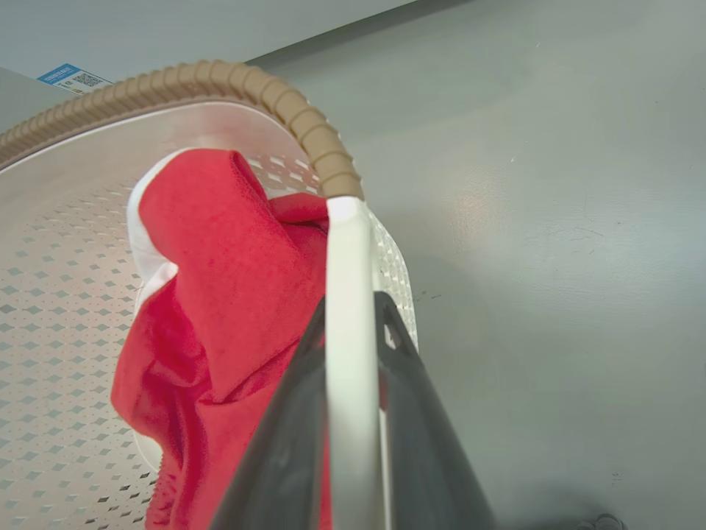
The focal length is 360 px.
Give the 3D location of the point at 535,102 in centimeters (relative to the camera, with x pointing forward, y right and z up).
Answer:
(34.4, 17.2, 15.3)

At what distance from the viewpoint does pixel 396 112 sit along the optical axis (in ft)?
1.203

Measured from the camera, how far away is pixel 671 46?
32.0cm

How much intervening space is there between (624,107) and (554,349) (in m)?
0.237

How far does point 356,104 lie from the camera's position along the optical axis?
1.236 ft

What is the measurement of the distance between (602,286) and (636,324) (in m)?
0.045

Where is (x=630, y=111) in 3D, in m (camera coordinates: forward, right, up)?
(0.331, 0.259, 0.144)

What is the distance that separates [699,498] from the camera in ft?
0.907

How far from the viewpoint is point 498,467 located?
1.106 ft

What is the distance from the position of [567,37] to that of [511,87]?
3.08 inches

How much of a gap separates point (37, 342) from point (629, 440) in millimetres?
483

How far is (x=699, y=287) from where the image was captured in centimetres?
29.6

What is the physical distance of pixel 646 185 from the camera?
12.68 inches

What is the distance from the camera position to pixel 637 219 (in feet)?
1.058

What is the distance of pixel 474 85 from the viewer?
1.150ft

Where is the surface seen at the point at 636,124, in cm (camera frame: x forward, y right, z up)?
(32.9, 26.4, 13.1)

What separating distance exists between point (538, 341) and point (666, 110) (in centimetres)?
24.2

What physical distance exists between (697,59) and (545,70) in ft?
0.433
